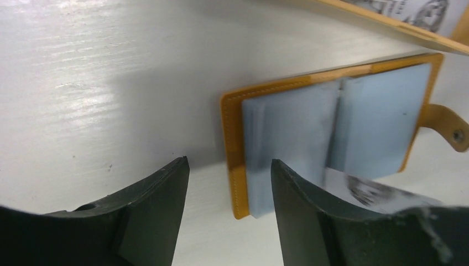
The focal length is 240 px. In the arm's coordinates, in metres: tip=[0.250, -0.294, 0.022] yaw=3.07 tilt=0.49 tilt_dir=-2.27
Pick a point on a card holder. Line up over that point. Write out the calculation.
Card holder: pixel (437, 117)
Going straight down, the gripper lands at: (226, 153)
Error right in the image ≈ 0.169 m
Error up in the image ≈ 0.008 m
Image right, in the arm's axes = (cos(yaw), sin(yaw)) = (cos(3.07), sin(3.07)) = (-0.997, 0.072)
Image up, in the arm's axes = (-sin(yaw), cos(yaw)) = (-0.072, -0.997)
Move = error right × image right + error up × image up = 0.169 × (-0.997, 0.072) + 0.008 × (-0.072, -0.997) = (-0.169, 0.004) m
Target = tip + move = (0.250, -0.294) + (-0.169, 0.004) = (0.081, -0.290) m
Length of the move = √((-0.169)² + 0.004²) = 0.169 m
Lined up before moving (within 0.02 m)? 0.169 ≥ 0.02, so no
